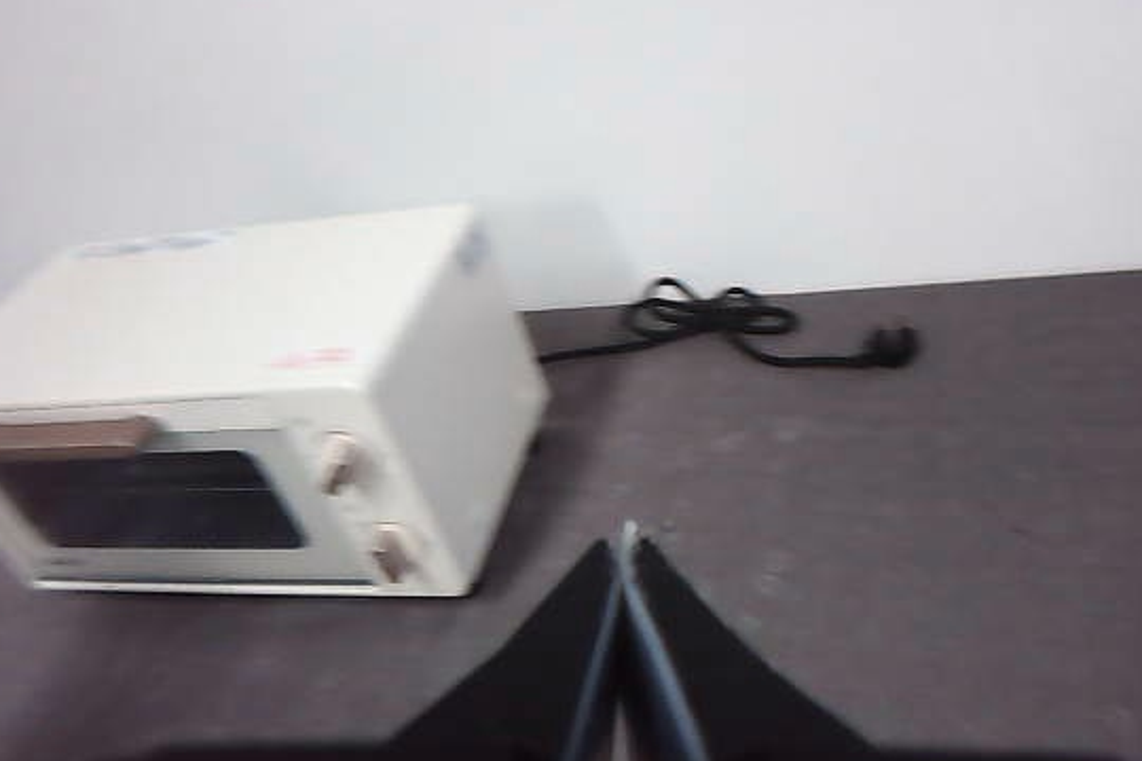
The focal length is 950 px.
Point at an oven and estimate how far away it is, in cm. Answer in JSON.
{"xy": [229, 411], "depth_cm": 54.4}
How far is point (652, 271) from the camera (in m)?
0.861
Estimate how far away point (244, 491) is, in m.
0.592
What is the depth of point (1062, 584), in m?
0.558
